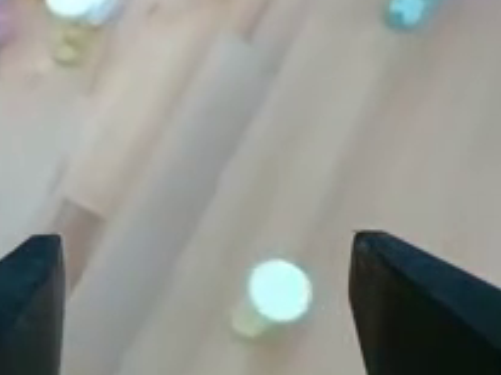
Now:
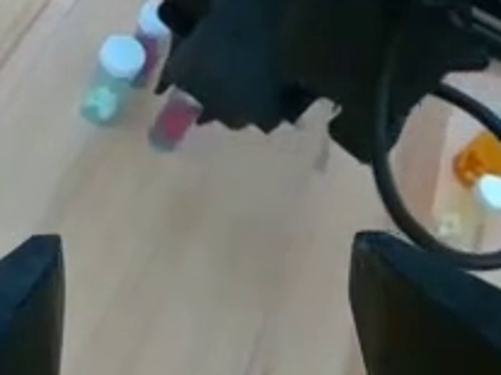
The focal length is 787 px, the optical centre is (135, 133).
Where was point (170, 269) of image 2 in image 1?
[493, 184]
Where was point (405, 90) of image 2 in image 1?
moved
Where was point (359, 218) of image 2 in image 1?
out of view
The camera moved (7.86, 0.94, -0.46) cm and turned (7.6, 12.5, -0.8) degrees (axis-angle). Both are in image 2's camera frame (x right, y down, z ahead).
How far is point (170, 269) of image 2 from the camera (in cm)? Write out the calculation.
Match in image 1: (493, 184)
Lens distortion: small
Without the rotation = (493, 184) rotated by (-7.6, -12.5, 0.8) degrees = (304, 287)
Parallax in x = 304 − 170 = 134 px
Pixels from centre = 304 − 135 = 169 px
Depth = (focal length × move right − pixels from centre × move ahead) ÷ parallax = (787 × 7.86 − 169 × (-0.46)) ÷ 134 = (6185.82 − (-77.74)) ÷ 134 = 6263.56 ÷ 134 = 46.7 cm
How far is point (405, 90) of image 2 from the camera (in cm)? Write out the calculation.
Match in image 1: it moved, so can't triangulate
Estimated depth ≈ 28.0 cm
